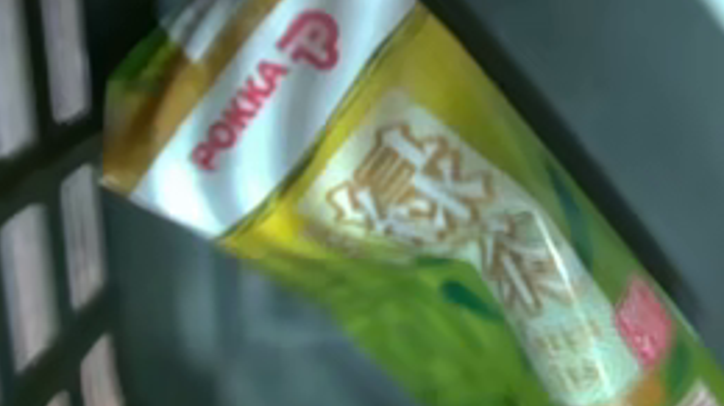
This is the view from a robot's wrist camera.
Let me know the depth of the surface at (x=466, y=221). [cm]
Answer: ~15.1cm
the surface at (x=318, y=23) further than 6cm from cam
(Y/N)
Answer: Y
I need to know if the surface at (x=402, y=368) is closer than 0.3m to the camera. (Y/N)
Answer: Y
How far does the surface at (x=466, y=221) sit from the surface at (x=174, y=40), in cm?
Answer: ~5.7cm
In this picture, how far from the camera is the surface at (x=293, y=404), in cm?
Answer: ~21.5cm
